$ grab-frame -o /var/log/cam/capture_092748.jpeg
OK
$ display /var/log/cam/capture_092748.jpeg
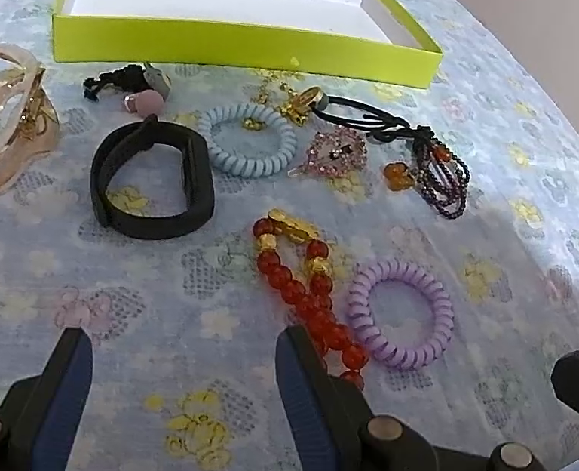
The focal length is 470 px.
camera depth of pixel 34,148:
0.19 m
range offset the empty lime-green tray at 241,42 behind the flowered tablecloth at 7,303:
0.13 m
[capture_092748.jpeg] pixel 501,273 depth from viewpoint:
0.24 m
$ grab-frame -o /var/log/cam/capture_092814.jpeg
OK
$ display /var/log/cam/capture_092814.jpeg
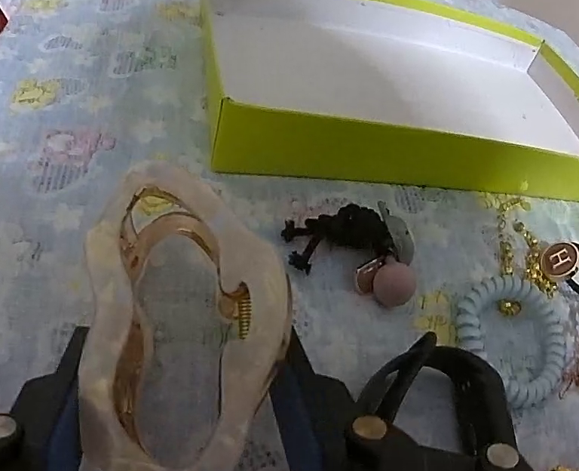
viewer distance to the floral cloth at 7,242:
0.14 m
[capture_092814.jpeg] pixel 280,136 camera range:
0.17 m
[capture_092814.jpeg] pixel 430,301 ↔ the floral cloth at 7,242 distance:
0.15 m
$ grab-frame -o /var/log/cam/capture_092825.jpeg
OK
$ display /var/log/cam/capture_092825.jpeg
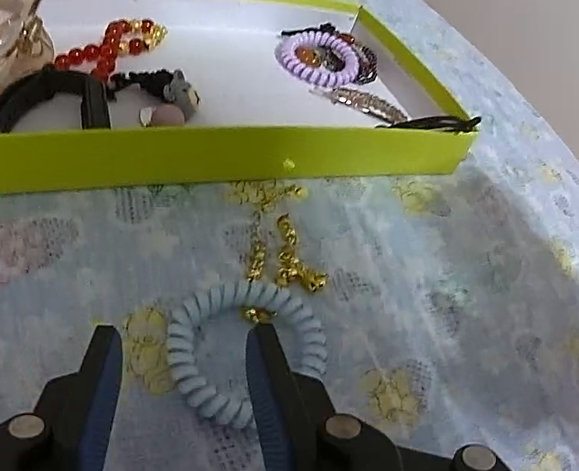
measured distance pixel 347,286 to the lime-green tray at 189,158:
0.08 m
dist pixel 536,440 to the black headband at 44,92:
0.28 m
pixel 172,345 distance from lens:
0.14 m
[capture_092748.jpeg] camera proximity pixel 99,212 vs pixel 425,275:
pixel 99,212
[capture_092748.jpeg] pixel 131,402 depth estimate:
0.15 m
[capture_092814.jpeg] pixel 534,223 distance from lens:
0.21 m
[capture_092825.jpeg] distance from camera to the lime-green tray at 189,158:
0.18 m
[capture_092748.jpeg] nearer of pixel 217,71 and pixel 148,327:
pixel 148,327
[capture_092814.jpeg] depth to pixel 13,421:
0.07 m
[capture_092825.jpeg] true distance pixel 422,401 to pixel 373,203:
0.10 m
